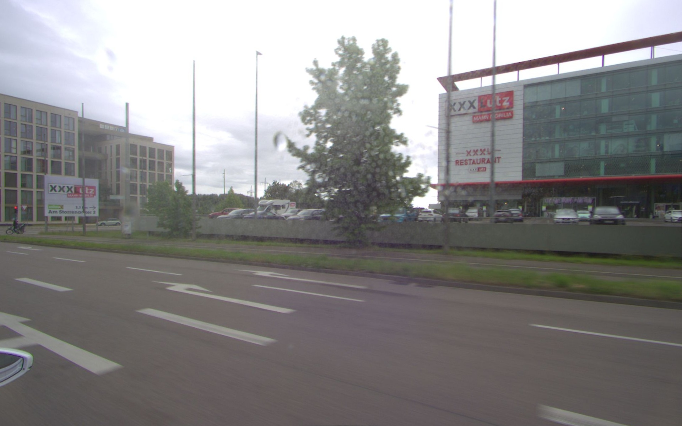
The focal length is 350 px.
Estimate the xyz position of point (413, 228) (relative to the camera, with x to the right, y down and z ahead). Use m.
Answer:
(4.29, 0.49, 20.83)

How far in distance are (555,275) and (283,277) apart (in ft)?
22.7

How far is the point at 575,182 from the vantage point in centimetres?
5586

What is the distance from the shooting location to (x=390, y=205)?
53.2 feet

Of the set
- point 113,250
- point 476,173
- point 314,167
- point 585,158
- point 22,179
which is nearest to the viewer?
point 314,167

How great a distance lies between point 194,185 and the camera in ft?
74.7

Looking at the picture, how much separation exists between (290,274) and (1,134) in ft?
315

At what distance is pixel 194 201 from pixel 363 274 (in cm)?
1642

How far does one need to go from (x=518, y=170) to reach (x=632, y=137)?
56.4 feet

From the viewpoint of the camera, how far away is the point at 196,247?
18089 millimetres

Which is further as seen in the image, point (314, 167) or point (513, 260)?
point (314, 167)

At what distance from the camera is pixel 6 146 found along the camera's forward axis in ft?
243

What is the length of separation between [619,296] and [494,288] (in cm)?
231

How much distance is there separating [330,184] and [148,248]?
9185 millimetres

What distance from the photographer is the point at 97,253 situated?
53.2 feet

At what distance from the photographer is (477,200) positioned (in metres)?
68.8

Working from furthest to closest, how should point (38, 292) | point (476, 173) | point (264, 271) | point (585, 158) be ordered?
point (476, 173) → point (585, 158) → point (264, 271) → point (38, 292)

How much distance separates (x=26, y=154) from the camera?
76899 millimetres

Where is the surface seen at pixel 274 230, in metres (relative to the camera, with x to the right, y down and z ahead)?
(-5.06, 0.77, 26.36)

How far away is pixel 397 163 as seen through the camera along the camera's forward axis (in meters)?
17.1

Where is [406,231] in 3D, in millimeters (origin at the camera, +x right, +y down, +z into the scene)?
(3922, 687, 21035)

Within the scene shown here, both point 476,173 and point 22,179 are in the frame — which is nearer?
point 476,173
